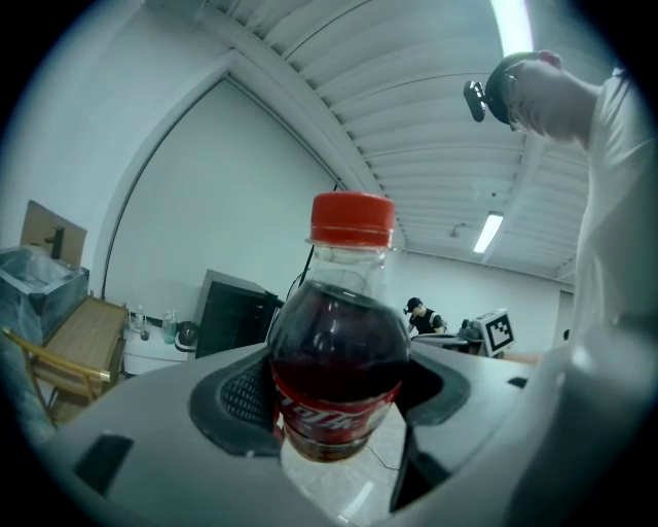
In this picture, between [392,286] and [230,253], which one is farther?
[392,286]

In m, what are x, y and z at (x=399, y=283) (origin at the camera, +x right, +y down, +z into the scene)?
(1.666, 0.504, 3.570)

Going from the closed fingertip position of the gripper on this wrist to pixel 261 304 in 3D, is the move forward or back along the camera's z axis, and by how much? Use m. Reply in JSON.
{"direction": "forward", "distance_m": 0.827}

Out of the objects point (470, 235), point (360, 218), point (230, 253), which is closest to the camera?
point (360, 218)

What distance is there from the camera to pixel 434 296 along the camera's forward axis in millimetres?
3034

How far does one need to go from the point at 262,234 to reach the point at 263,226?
0.07 m

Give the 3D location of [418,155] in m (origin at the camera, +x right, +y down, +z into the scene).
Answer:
(1.056, -1.285, 1.495)

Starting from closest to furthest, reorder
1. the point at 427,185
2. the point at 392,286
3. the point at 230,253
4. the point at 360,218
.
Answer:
the point at 360,218
the point at 230,253
the point at 427,185
the point at 392,286

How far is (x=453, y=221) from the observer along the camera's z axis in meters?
2.28

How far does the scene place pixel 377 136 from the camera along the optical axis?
4.812 feet

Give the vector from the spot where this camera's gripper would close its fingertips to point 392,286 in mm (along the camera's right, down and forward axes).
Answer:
(1500, 532, 3530)

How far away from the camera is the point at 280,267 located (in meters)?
1.61

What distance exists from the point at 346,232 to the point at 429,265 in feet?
13.15

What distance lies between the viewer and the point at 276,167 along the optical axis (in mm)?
1360

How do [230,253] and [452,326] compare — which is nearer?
[230,253]

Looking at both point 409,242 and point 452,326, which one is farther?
point 409,242

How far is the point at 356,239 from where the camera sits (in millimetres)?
67

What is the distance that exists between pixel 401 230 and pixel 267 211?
295.9 cm

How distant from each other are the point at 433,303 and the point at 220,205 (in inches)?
155.60

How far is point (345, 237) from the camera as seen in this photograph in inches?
2.64

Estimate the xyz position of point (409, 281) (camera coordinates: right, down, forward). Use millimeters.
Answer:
(1883, 446, 3457)

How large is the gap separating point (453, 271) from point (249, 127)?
14.008ft

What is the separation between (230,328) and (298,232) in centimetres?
117.9

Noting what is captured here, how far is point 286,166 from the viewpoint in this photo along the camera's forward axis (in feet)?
4.71

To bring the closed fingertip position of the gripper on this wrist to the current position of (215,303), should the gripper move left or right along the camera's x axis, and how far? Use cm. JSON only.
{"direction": "left", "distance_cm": 66.4}

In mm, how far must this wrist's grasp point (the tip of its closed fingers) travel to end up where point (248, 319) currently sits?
1130

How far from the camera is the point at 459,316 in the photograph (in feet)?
8.57
